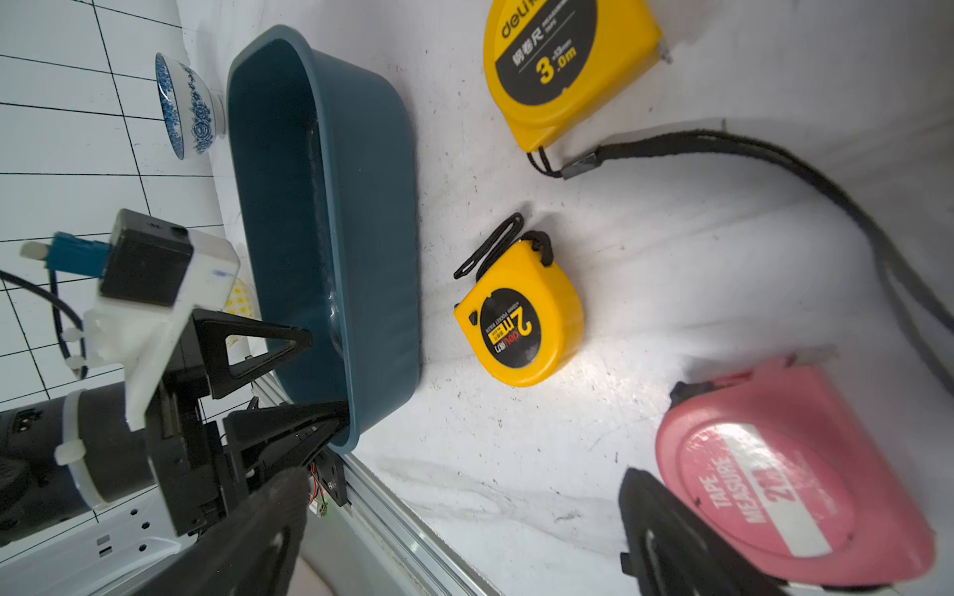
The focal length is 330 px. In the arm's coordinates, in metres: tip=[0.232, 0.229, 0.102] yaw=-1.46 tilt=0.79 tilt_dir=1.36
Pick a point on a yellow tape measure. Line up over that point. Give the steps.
Yellow tape measure: at (518, 315)
Spot straight below the gripper: (596, 378)
Gap right in the image ≈ -0.027 m
Gap up in the image ≈ 0.029 m
Image right, in the arm's axes = (cos(yaw), sin(yaw)) = (cos(-1.46), sin(-1.46)) = (0.111, -0.994)
Image up, in the arm's axes = (-sin(yaw), cos(yaw)) = (0.994, 0.111)
Move = gap right * image right + gap up * image up = -0.027 * (0.111, -0.994) + 0.029 * (0.994, 0.111) = (0.026, 0.030) m
Target = tip + move = (0.232, 0.229) + (0.026, 0.030) = (0.258, 0.259) m
Distance to move = sqrt(0.026^2 + 0.030^2) = 0.040 m
Lined up already (within 0.02 m)? 0.040 >= 0.02, so no
